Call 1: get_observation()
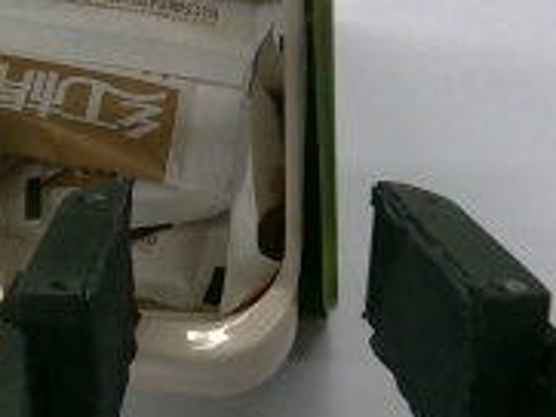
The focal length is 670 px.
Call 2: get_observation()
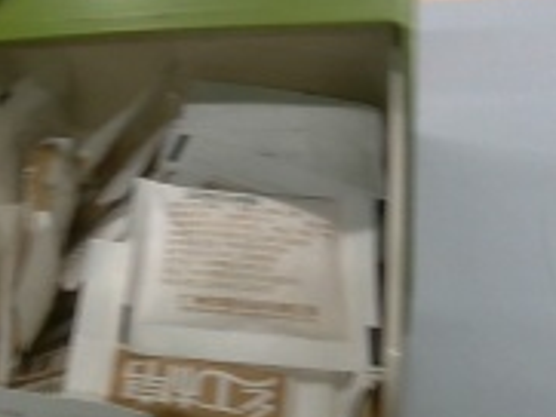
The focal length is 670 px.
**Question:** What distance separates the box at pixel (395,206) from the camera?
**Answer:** 162 millimeters, roughly.

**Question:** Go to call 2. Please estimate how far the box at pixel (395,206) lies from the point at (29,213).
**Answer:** They're about 99 millimeters apart.

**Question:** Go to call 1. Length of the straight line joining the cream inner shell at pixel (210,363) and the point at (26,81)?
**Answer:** Around 65 millimeters, point to point.

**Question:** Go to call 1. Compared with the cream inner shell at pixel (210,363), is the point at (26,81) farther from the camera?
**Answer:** yes

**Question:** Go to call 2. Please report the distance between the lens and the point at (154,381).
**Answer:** About 161 millimeters.

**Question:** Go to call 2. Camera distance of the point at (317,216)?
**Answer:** The camera is 181 millimeters from the point at (317,216).

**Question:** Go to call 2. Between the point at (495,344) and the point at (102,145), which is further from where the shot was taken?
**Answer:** Looks like the point at (495,344).

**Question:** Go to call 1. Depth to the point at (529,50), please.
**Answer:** The camera is 225 millimeters from the point at (529,50).

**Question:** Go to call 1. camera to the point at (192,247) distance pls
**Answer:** That's 123 millimeters.

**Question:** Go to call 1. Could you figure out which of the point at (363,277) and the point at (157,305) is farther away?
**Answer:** The point at (363,277) is deeper.

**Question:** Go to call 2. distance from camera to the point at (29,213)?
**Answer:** Its depth is about 182 millimeters.

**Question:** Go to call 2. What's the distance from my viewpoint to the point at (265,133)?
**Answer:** Estimated at 207 millimeters.

